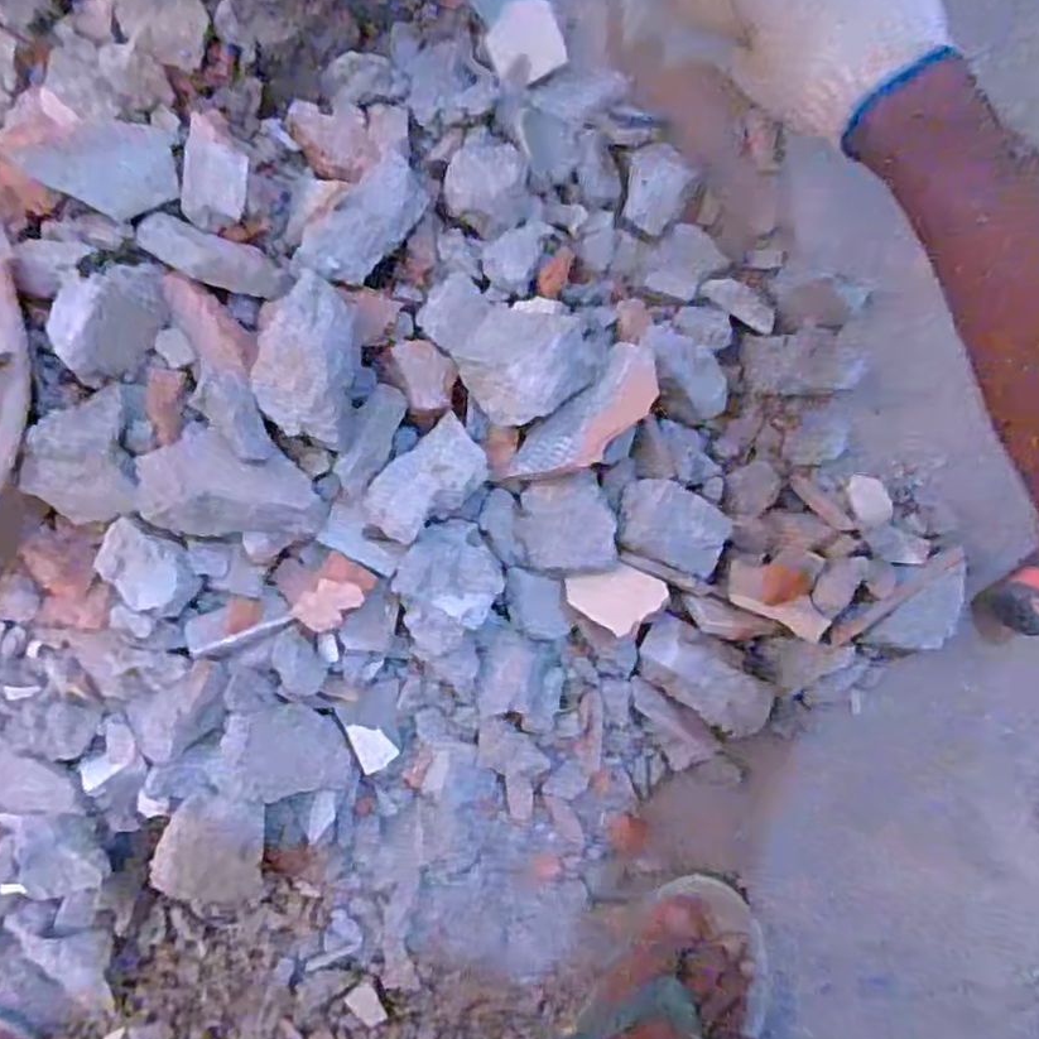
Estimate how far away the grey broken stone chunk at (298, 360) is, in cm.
41.5
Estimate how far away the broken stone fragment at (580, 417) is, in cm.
46.1
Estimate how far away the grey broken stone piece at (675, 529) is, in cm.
48.6
